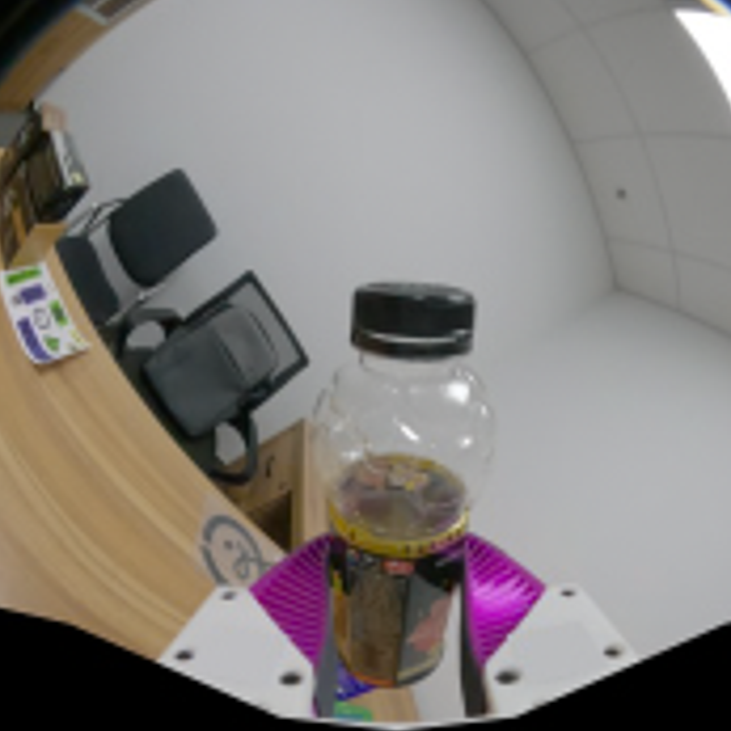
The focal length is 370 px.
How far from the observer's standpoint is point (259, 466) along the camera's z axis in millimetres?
1315

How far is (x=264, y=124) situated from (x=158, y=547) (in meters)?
1.652

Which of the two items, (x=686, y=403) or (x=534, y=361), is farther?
(x=534, y=361)

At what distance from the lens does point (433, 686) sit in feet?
2.427

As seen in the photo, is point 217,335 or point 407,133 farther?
point 407,133

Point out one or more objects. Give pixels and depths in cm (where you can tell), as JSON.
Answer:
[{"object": "black cap", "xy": [411, 323], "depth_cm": 9.4}, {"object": "wooden table", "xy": [52, 454]}, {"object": "white wall", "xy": [559, 179], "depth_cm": 162.3}, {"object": "clear plastic bottle", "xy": [403, 454]}]

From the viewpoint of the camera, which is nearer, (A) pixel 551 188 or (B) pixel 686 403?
(B) pixel 686 403

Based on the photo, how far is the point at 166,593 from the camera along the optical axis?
36.5 cm

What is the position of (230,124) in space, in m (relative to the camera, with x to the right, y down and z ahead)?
(-0.643, -1.111, 1.327)

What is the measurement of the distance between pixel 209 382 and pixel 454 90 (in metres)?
1.708

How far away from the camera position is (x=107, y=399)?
477 mm

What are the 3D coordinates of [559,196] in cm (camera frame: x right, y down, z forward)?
(102.7, -95.2, 165.7)

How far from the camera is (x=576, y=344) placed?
1692 mm

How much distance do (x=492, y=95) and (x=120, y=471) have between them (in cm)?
208.2

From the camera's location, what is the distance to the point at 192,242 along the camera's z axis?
1.257m

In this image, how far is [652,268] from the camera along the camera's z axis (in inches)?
59.40

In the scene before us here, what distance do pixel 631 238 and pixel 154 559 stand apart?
2320 millimetres

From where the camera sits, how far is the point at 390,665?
0.370 feet
